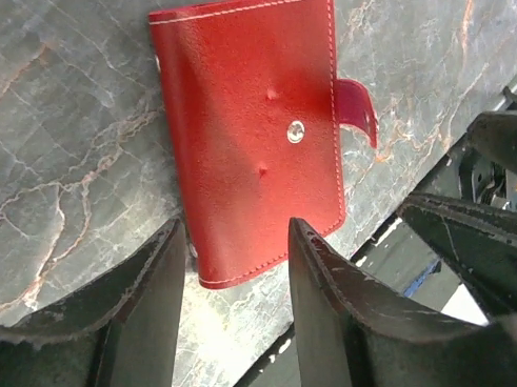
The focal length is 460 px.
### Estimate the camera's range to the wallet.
~16.5 cm.

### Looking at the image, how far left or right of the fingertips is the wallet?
Right: 0.9 cm.

